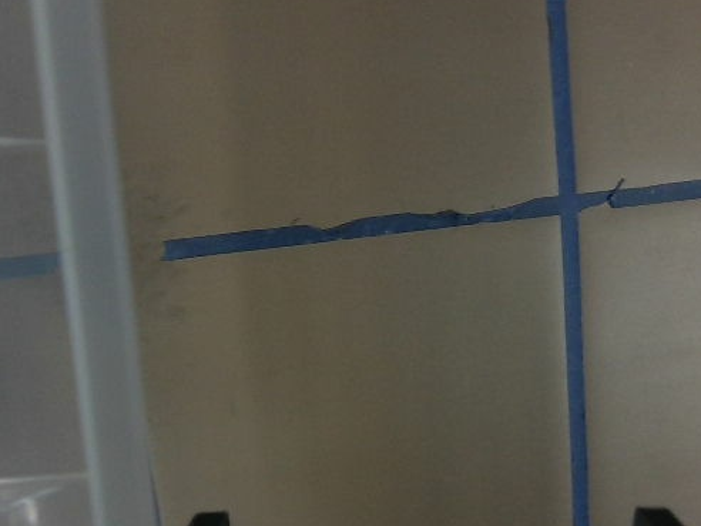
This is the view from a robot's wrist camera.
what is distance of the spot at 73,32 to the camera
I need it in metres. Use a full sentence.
The z-distance from the camera to the spot at 73,32 is 0.321 m.
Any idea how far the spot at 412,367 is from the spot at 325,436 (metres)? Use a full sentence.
Taking depth into account, the spot at 412,367 and the spot at 325,436 are 0.061 m apart.
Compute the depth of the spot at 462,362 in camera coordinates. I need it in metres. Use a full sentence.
The estimated depth of the spot at 462,362 from the camera is 0.357 m.
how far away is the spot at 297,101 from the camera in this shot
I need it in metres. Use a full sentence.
The z-distance from the camera to the spot at 297,101 is 0.332 m.
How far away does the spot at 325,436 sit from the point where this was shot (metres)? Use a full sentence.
In camera coordinates, the spot at 325,436 has a depth of 0.358 m.
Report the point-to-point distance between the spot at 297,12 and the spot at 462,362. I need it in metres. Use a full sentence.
The actual distance between the spot at 297,12 and the spot at 462,362 is close to 0.200 m.
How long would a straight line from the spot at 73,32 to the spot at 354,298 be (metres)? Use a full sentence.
distance from the spot at 73,32 to the spot at 354,298 is roughly 0.186 m
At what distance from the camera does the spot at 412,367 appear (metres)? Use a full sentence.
By my estimate, the spot at 412,367 is 0.356 m from the camera.
